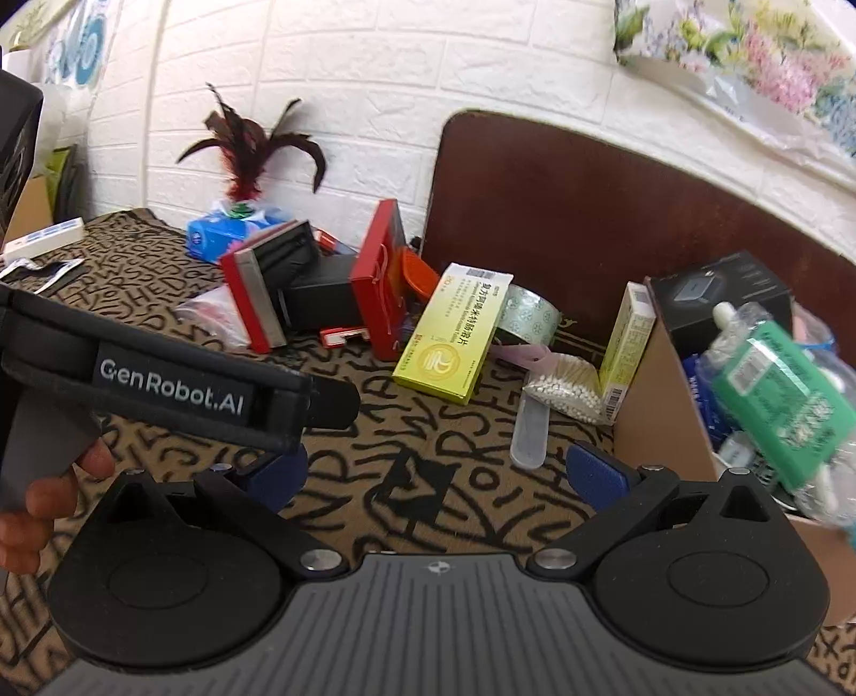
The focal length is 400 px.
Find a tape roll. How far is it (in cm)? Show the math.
Location: (527, 320)
Edges: (521, 342), (537, 295)
Size in the image = sqrt((537 - 521)^2 + (342 - 295)^2) = 50 px
Physical size ≈ 4.9 cm
Depth = focal length * physical size / size in the image = 400 * 4.9 / 50 = 39.2 cm
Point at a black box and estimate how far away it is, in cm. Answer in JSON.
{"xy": [319, 298], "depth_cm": 35.5}
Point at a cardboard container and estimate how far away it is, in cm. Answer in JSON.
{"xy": [658, 426], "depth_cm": 23.5}
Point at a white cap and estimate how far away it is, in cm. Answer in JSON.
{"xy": [723, 312], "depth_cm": 20.6}
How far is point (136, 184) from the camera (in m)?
0.632
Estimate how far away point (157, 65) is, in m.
0.501
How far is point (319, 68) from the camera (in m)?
0.432
